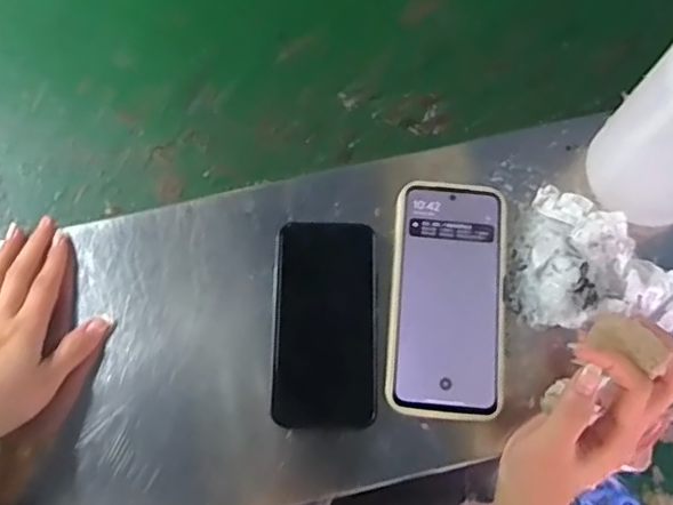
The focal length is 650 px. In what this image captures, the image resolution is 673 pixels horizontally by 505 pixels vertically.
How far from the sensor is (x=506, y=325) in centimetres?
47.3

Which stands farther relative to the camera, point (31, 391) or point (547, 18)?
point (547, 18)

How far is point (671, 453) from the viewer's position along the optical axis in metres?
1.175

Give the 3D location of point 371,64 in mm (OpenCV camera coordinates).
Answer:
(31, -165, 570)

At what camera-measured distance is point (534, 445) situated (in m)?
0.392

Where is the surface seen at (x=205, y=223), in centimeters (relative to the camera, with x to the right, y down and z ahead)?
(-10.0, -2.2, 49.6)

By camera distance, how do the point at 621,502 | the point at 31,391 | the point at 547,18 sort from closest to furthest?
1. the point at 31,391
2. the point at 547,18
3. the point at 621,502

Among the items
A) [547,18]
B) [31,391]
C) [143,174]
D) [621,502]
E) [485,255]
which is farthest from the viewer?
[621,502]

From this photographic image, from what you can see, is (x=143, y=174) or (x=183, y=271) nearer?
(x=183, y=271)

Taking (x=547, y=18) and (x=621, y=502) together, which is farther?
(x=621, y=502)

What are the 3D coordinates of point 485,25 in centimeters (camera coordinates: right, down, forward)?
(13.4, -20.5, 58.7)

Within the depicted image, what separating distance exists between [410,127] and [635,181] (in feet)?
0.615

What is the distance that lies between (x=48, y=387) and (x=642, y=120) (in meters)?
0.435

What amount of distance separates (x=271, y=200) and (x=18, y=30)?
28.7 centimetres

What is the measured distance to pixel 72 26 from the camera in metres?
0.576

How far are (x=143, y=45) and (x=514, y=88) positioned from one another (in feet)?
1.080

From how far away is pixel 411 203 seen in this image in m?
0.491

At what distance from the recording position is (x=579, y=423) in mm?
370

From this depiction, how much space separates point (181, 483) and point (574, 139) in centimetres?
39.4

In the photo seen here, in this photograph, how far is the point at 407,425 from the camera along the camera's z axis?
1.491 feet

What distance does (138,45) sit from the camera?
1.885ft

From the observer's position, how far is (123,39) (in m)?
0.575

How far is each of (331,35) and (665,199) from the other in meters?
0.304
